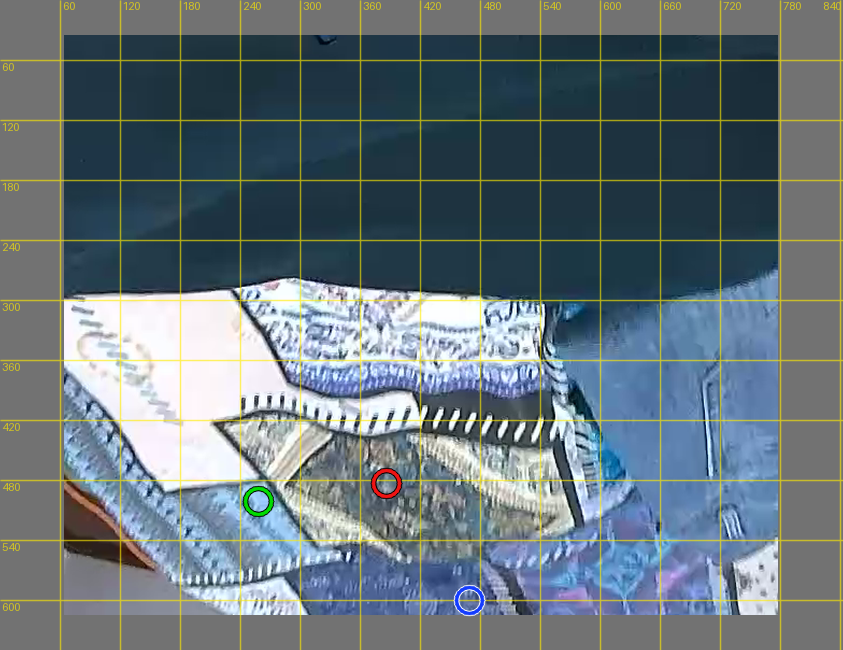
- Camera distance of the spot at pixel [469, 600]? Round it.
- Depth: 59cm.
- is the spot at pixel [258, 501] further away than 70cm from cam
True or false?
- False.
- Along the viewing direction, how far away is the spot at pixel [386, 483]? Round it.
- That's 42cm.
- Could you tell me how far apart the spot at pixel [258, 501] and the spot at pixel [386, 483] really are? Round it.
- Looks like 15cm.
